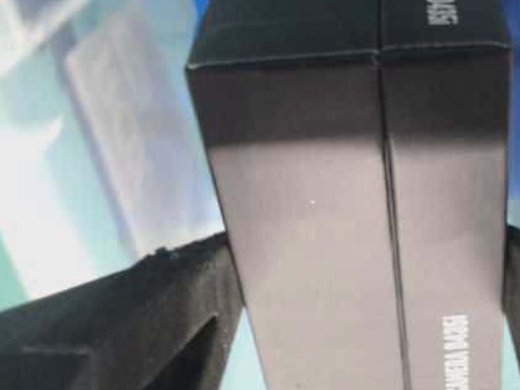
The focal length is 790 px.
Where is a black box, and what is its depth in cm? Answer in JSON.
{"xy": [348, 67], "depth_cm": 11.8}
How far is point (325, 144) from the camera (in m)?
0.128
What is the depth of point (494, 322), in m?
0.155
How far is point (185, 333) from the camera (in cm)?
12.4
